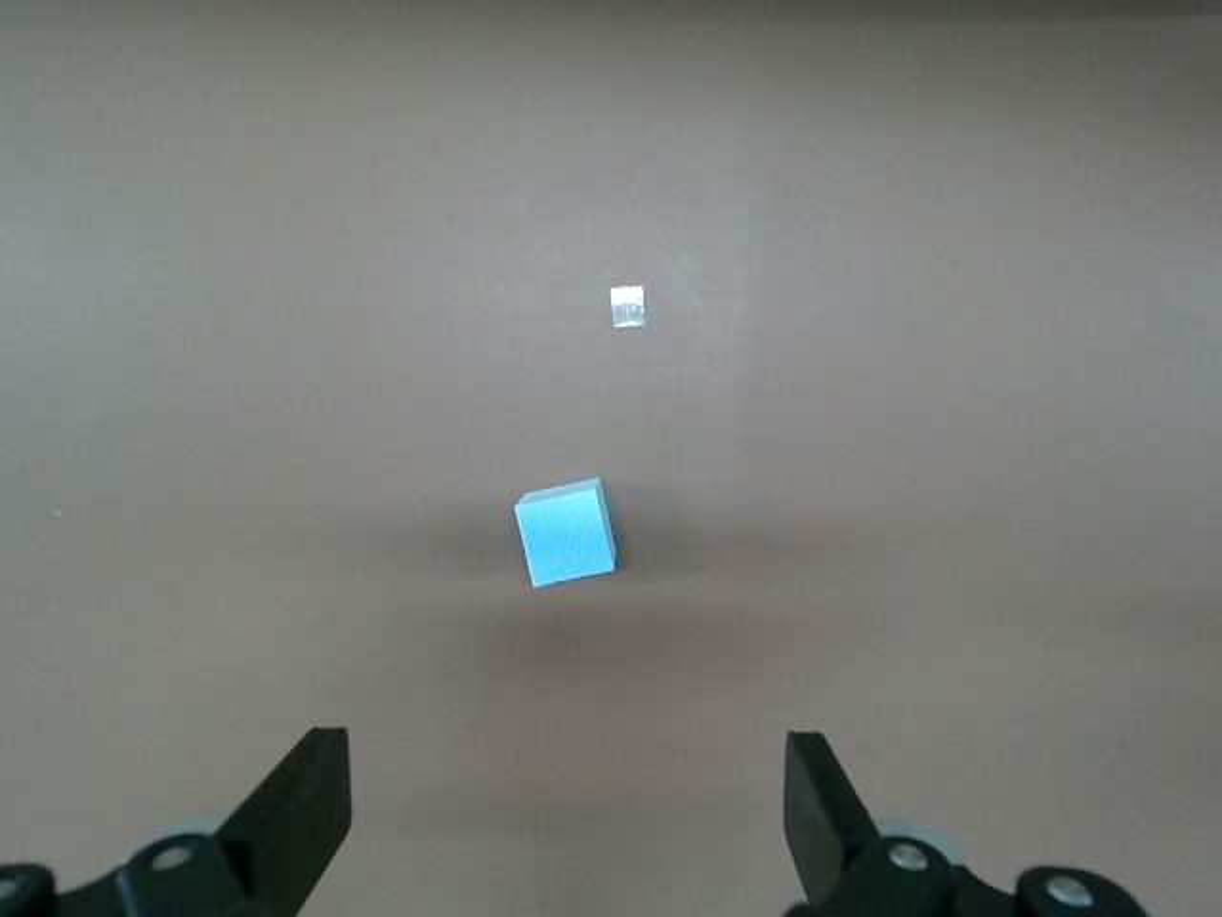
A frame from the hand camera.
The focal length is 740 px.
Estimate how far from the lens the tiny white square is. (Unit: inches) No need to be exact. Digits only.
22
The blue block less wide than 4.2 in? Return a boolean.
True
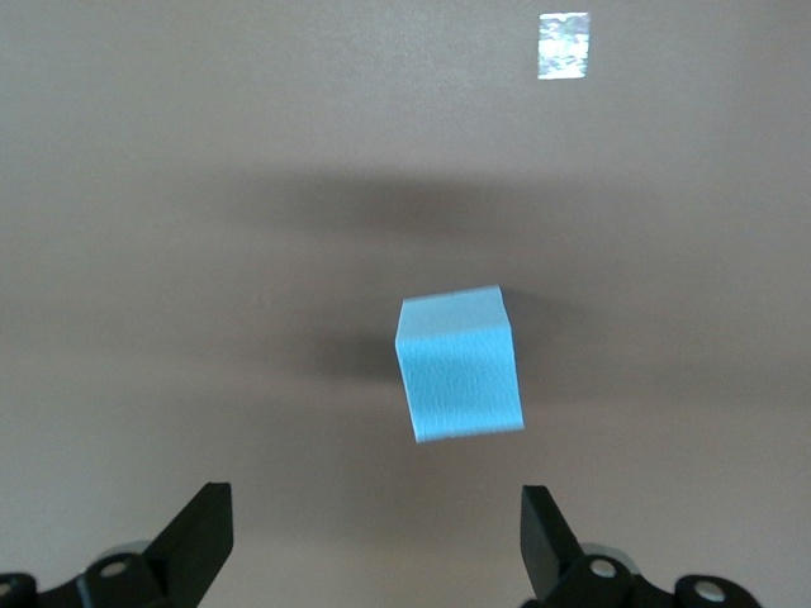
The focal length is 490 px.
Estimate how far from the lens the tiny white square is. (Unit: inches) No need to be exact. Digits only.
10
